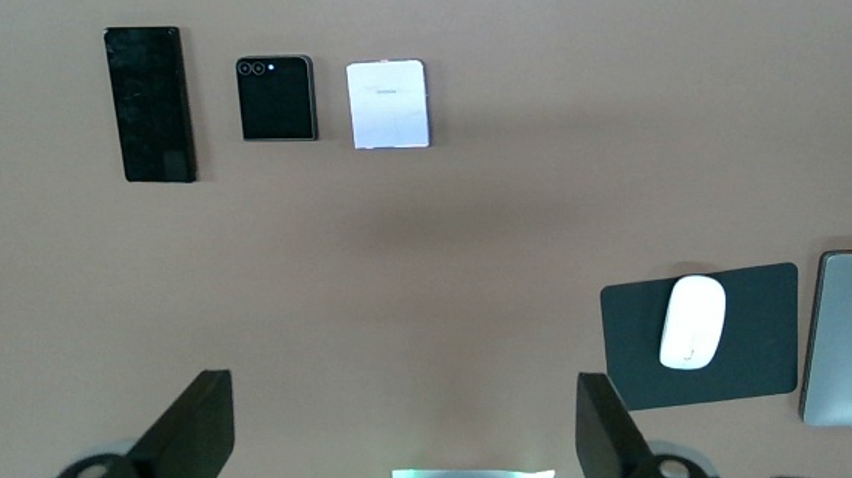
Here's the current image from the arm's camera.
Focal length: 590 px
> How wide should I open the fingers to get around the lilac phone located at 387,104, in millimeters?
Best guess: 77 millimeters.
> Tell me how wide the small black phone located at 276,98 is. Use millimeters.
Best guess: 76 millimeters.
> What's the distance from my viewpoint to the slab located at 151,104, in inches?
Estimated at 22.8 inches.
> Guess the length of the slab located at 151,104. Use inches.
6.2 inches.
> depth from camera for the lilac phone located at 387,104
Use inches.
Close to 22.4 inches.
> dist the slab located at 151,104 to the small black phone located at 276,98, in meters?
roughly 0.127 meters
